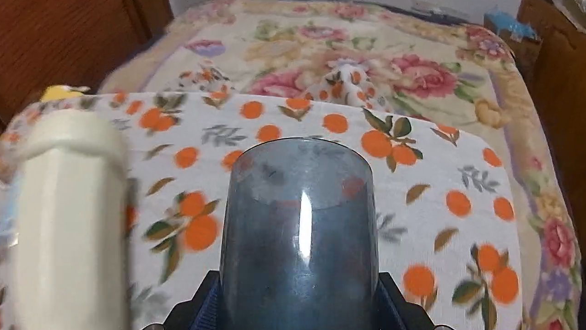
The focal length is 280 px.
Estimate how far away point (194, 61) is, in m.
0.711
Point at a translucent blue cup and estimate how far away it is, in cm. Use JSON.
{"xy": [297, 278], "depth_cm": 8.7}
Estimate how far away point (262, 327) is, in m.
0.084
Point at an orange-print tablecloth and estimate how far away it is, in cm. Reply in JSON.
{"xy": [443, 228], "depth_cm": 16.8}
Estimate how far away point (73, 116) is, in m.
0.124
